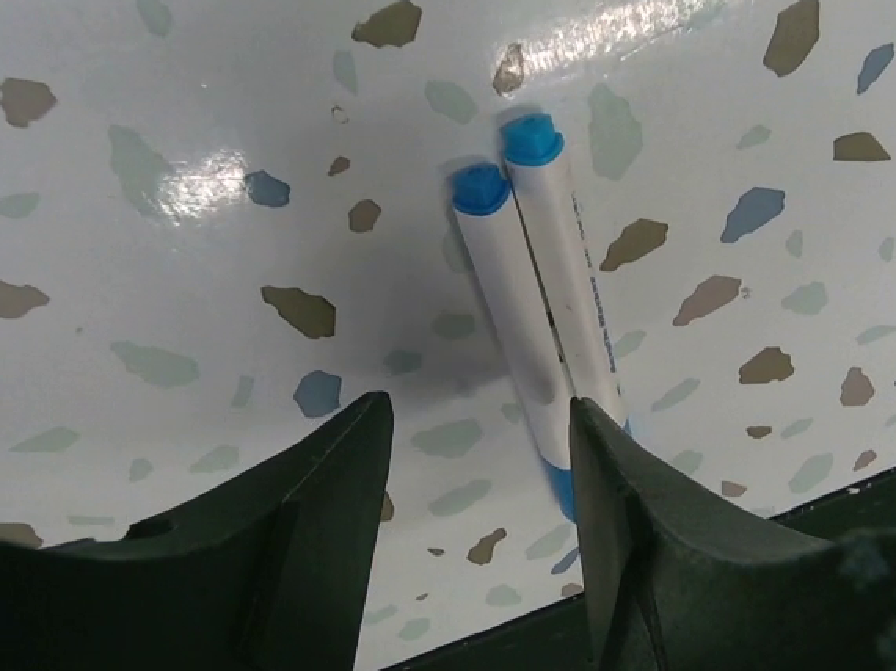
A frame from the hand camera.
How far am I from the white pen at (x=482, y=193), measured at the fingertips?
5.1 centimeters
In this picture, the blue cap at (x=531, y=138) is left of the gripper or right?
Right
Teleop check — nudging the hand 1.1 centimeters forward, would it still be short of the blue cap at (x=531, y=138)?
Yes
